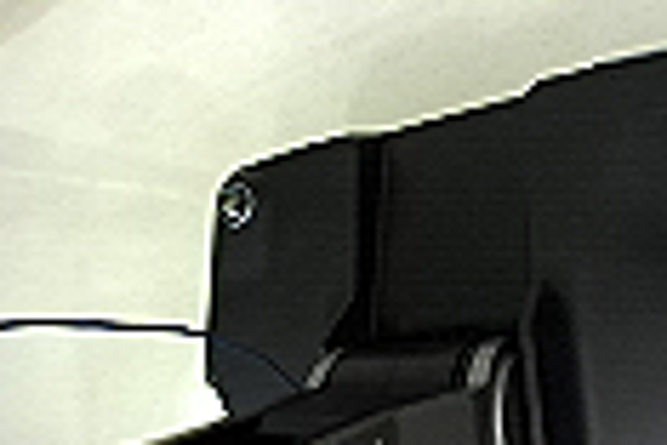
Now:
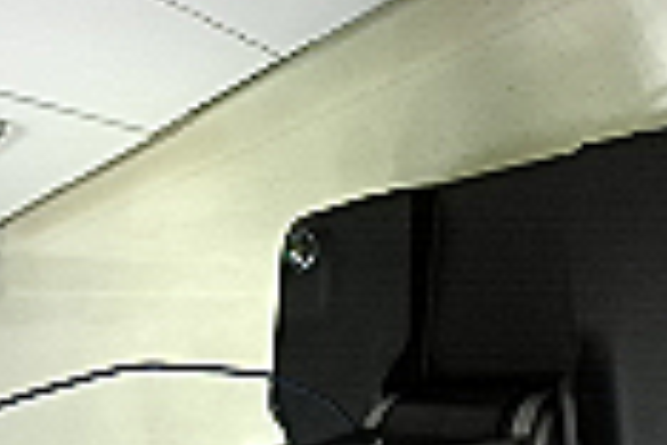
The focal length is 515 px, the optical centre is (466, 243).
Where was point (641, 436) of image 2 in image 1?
[603, 377]
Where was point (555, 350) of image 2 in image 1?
[513, 297]
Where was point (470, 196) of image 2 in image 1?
[420, 143]
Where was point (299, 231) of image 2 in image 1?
[233, 186]
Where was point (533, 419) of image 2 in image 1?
[490, 366]
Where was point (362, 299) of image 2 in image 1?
[304, 254]
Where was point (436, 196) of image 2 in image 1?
[384, 145]
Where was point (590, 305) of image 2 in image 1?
[549, 245]
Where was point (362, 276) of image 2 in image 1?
[304, 230]
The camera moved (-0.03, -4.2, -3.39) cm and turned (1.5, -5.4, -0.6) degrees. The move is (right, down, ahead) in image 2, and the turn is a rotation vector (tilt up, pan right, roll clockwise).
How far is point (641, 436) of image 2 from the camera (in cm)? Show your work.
Match in image 1: (603, 377)
Lens distortion: small
Without the rotation = (603, 377) rotated by (-1.5, 5.4, 0.6) degrees = (656, 398)
Shift in y = 398 - 436 = -38 px
Pixels from centre = 398 - 243 = 155 px
Depth = (focal length * move down - pixels from centre * move ahead) / shift = (515 * (-4.2) - 155 * (-3.39)) / (-38) = (-2163 - (-525.45)) / (-38) = -1637.55 / (-38) = 43.1 cm
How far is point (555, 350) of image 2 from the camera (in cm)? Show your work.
Match in image 1: (513, 297)
Lens distortion: small
Without the rotation = (513, 297) rotated by (-1.5, 5.4, 0.6) degrees = (562, 312)
Shift in y = 312 - 350 = -38 px
Pixels from centre = 312 - 243 = 69 px
Depth = (focal length * move down - pixels from centre * move ahead) / shift = (515 * (-4.2) - 69 * (-3.39)) / (-38) = (-2163 - (-233.91)) / (-38) = -1929.09 / (-38) = 50.8 cm
